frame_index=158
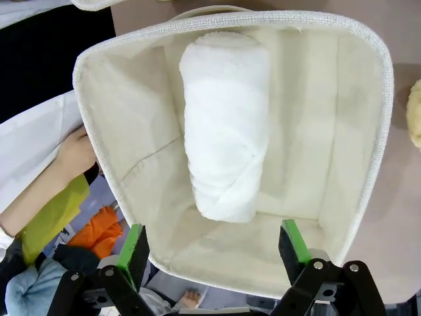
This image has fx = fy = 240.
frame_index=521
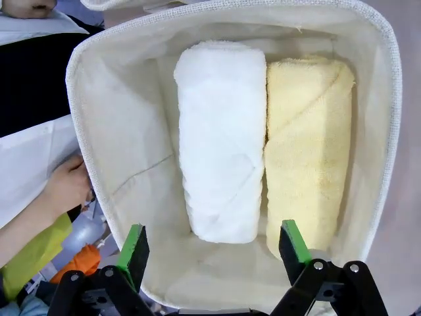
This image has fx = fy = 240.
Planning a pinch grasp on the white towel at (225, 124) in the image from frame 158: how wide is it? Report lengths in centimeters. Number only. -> 8.3
